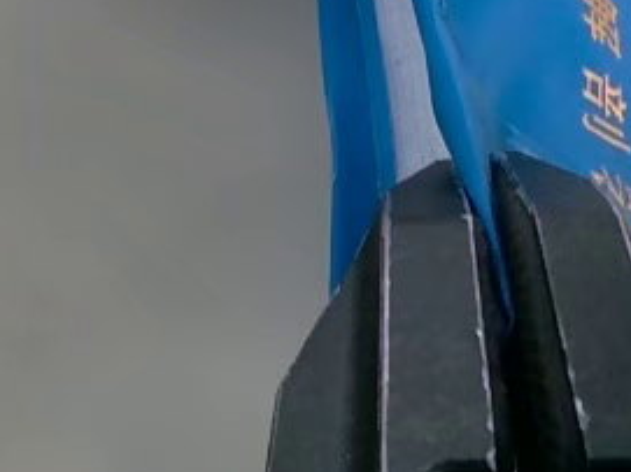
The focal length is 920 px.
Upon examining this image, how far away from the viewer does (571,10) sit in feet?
0.429

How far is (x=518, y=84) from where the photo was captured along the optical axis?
0.364 feet

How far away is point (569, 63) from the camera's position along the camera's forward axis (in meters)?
0.123

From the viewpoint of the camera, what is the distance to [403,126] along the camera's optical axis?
11.1 centimetres

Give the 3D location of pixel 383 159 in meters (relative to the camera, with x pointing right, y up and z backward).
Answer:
(0.009, 0.010, -0.114)

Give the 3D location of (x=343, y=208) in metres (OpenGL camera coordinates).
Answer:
(0.004, 0.004, -0.117)

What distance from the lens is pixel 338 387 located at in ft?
0.216

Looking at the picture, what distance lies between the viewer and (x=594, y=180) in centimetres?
11.4

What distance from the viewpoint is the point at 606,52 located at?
0.132 m

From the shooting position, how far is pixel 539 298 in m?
0.069

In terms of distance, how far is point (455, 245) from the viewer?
7.4 centimetres

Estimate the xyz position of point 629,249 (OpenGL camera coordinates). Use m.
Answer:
(0.025, -0.001, -0.072)
